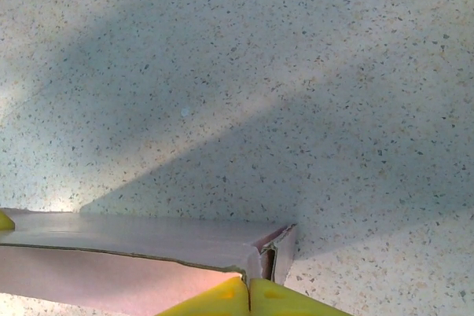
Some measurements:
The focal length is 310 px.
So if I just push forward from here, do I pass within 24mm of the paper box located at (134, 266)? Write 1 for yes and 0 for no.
0
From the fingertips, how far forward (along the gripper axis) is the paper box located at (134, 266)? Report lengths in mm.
19
